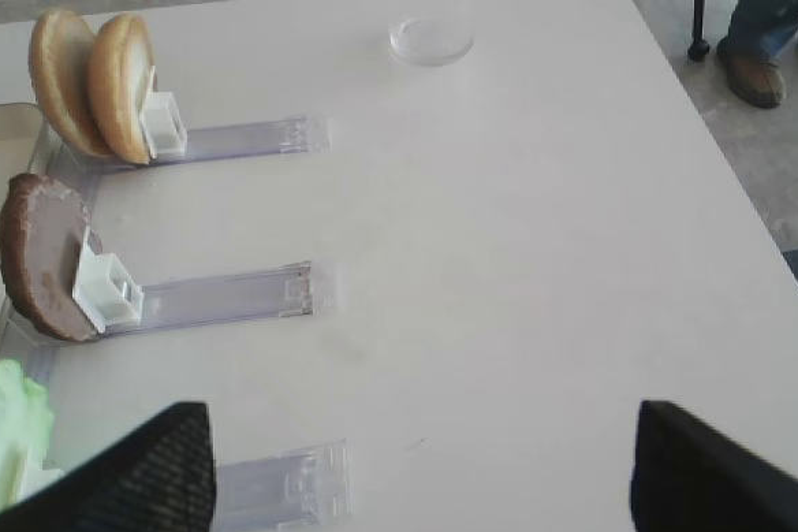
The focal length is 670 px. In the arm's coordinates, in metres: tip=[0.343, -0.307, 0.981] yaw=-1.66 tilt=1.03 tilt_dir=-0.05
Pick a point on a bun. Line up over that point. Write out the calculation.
Bun: pixel (122, 58)
Going straight down, the gripper lands: below the image
Offset right in the image ≈ -0.192 m
Offset up in the image ≈ 0.316 m
Image right, in the arm's axes = (cos(yaw), sin(yaw)) = (cos(-1.66), sin(-1.66)) = (-0.089, -0.996)
Image up, in the arm's axes = (-sin(yaw), cos(yaw)) = (0.996, -0.089)
Move = offset right × image right + offset up × image up = -0.192 × (-0.089, -0.996) + 0.316 × (0.996, -0.089) = (0.332, 0.163) m
New position = tip + move = (0.343, -0.307) + (0.332, 0.163) = (0.675, -0.144) m
Length of the move = √(0.332² + 0.163²) = 0.370 m
Already lined up (within 0.02 m)? 0.370 ≥ 0.02, so no
